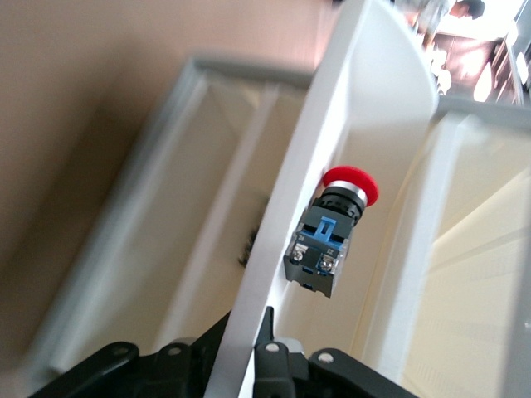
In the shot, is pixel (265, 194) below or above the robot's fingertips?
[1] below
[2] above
[2]
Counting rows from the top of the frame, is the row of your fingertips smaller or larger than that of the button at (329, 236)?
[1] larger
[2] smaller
[1]
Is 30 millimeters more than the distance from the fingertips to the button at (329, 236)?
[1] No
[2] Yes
[1]
